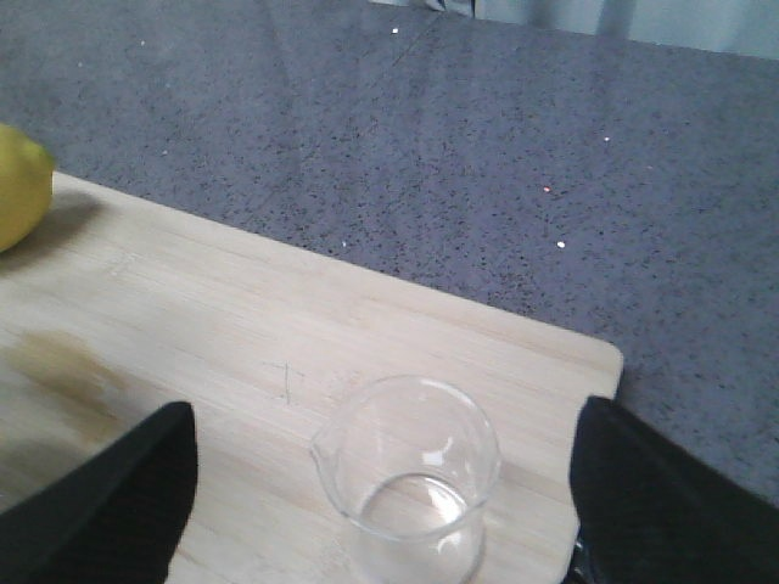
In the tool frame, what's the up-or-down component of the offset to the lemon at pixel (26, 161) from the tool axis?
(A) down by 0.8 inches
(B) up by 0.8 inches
B
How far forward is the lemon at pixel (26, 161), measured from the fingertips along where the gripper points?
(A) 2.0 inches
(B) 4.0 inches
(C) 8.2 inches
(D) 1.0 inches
C
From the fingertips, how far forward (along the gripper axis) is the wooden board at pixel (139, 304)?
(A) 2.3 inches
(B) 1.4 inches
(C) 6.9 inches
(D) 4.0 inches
C
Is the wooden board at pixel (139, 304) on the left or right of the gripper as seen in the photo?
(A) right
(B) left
B
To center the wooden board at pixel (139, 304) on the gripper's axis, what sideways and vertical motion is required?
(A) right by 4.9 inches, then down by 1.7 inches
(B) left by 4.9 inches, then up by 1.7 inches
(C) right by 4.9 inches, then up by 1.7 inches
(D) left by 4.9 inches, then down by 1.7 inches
D
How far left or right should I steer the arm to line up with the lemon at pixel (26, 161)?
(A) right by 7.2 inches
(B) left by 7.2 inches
B
